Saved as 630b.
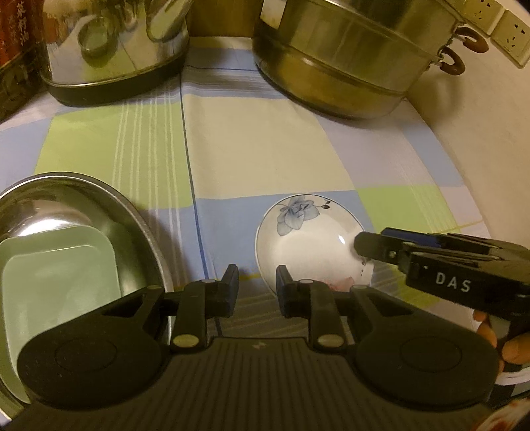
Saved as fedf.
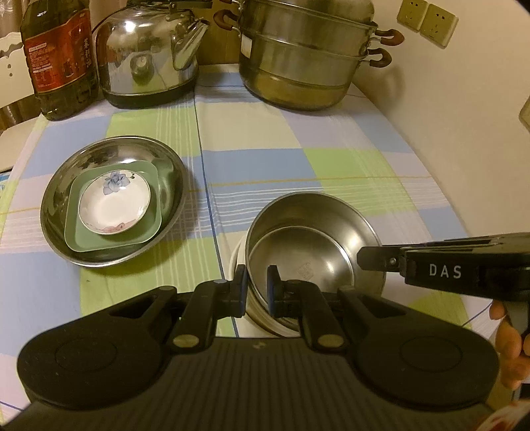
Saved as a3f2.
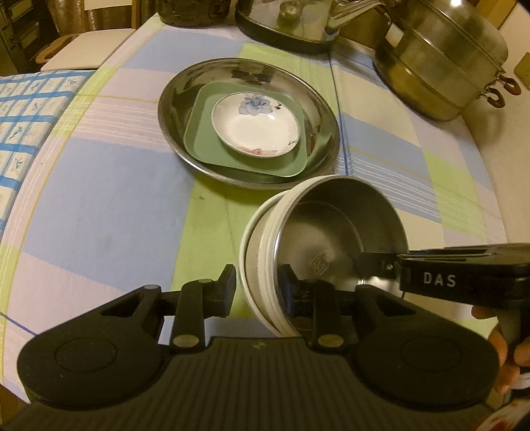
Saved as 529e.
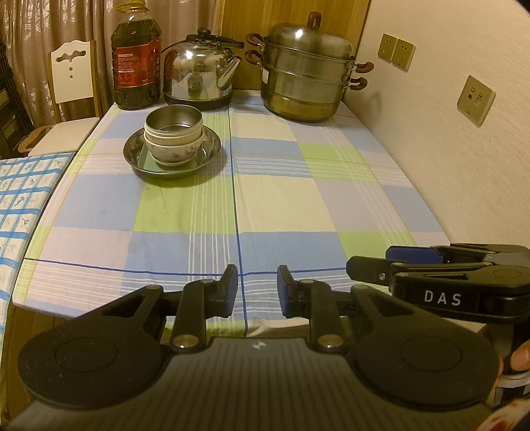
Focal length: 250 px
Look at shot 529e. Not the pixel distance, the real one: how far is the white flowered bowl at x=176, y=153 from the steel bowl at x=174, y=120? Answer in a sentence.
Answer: Measured point to point, the white flowered bowl at x=176, y=153 and the steel bowl at x=174, y=120 are 9.6 cm apart.
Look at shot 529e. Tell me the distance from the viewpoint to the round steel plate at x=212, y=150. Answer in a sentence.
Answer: From where the picture was taken, the round steel plate at x=212, y=150 is about 51.5 cm away.
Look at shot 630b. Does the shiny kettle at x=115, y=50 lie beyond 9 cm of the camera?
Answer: yes
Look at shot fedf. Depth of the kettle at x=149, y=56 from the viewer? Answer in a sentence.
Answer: The camera sees the kettle at x=149, y=56 at a depth of 36.3 cm.
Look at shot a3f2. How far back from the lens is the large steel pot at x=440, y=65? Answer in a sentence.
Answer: The large steel pot at x=440, y=65 has a depth from the camera of 30.7 cm.
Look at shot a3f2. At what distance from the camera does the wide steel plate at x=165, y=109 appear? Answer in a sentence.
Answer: The z-distance from the camera to the wide steel plate at x=165, y=109 is 23.4 cm.
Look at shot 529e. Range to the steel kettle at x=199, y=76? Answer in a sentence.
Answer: From where the picture was taken, the steel kettle at x=199, y=76 is about 62.7 cm away.
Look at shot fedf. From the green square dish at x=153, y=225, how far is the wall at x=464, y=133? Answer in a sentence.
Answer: The distance separating the green square dish at x=153, y=225 and the wall at x=464, y=133 is roughly 57.7 cm.
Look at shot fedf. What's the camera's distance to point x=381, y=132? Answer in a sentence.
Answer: Judging by eye, point x=381, y=132 is 50.4 cm from the camera.
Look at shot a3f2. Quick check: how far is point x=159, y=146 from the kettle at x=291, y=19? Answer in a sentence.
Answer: From point x=159, y=146 to the kettle at x=291, y=19 it is 34.3 cm.
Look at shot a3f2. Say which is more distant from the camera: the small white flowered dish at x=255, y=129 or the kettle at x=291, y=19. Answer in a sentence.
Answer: In terms of distance to the camera, between the small white flowered dish at x=255, y=129 and the kettle at x=291, y=19 the larger belongs to the kettle.
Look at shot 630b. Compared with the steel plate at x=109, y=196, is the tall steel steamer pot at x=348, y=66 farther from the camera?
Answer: yes
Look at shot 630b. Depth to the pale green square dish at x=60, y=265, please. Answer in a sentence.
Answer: The camera depth at the pale green square dish at x=60, y=265 is 14.7 cm.
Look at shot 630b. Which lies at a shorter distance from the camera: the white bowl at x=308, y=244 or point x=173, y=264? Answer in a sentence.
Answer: The nearer to the camera, of the white bowl at x=308, y=244 and point x=173, y=264, is point x=173, y=264.
